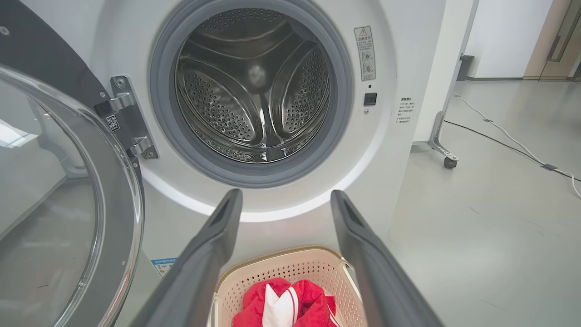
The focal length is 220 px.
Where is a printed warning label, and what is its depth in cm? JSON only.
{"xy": [364, 37], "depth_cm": 32.5}
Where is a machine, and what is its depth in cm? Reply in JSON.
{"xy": [253, 96], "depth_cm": 69.7}
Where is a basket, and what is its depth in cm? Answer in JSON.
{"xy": [313, 264], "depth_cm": 50.8}
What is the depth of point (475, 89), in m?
2.296
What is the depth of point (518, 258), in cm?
60.0
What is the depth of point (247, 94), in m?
0.694
